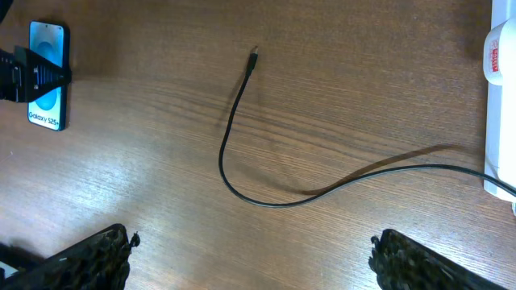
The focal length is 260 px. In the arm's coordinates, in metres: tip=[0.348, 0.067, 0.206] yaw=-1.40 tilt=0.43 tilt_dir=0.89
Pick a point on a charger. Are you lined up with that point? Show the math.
Charger: pixel (221, 159)
Going straight down, the gripper lands at: (311, 156)
Gap right in the image: about -0.111 m
Gap up in the image: about -0.009 m
Image right, in the arm's axes = (cos(yaw), sin(yaw)) = (cos(-1.40), sin(-1.40)) = (0.170, -0.985)
Image up, in the arm's axes = (-sin(yaw), cos(yaw)) = (0.985, 0.170)
Move = gap right * image right + gap up * image up = -0.111 * (0.170, -0.985) + (-0.009) * (0.985, 0.170) = (-0.028, 0.108) m
Goal = tip + move = (0.348, 0.067) + (-0.028, 0.108) = (0.320, 0.175) m
Distance to move = sqrt((-0.028)^2 + 0.108^2) = 0.112 m
Lined up (within 0.02 m)? 0.112 >= 0.02, so no
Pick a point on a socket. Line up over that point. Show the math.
Socket: pixel (500, 105)
Going straight down, the gripper lands at: (311, 156)
Gap right in the image: about 0.159 m
Gap up in the image: about 0.056 m
Image right, in the arm's axes = (cos(yaw), sin(yaw)) = (cos(-1.40), sin(-1.40)) = (0.170, -0.985)
Image up, in the arm's axes = (-sin(yaw), cos(yaw)) = (0.985, 0.170)
Move = gap right * image right + gap up * image up = 0.159 * (0.170, -0.985) + 0.056 * (0.985, 0.170) = (0.082, -0.147) m
Goal = tip + move = (0.348, 0.067) + (0.082, -0.147) = (0.430, -0.080) m
Distance to move = sqrt(0.082^2 + (-0.147)^2) = 0.168 m
Lined up to begin with (within 0.02 m)? 0.168 >= 0.02, so no
